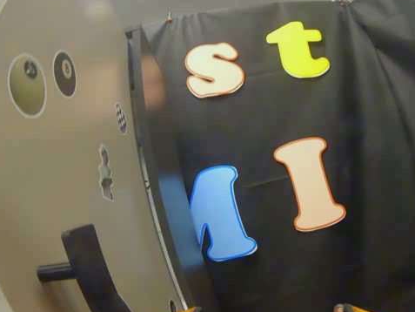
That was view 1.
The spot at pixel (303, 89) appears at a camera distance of 834 millimeters.
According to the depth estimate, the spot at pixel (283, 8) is 906 millimeters from the camera.
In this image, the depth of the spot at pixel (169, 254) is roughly 411 millimeters.
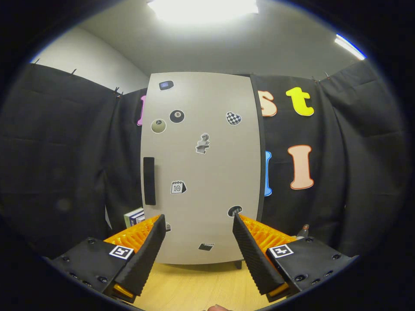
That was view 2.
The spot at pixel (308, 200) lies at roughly 665 millimeters from the camera.
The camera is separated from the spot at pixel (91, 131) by 809 millimeters.
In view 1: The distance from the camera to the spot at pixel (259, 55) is 882 millimeters.
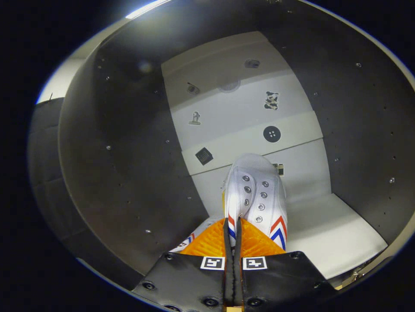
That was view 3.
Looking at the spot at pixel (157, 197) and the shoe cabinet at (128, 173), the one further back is the spot at pixel (157, 197).
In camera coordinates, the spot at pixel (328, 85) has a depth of 134 millimeters.
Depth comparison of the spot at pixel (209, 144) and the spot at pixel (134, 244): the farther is the spot at pixel (209, 144).
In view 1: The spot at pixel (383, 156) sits 717 millimeters from the camera.
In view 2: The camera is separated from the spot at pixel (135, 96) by 1010 millimeters.
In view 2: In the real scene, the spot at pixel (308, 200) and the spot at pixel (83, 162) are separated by 1530 millimeters, point to point.
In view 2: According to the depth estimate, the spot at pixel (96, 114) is 846 millimeters from the camera.
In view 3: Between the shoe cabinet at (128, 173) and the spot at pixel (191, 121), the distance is 216 millimeters.
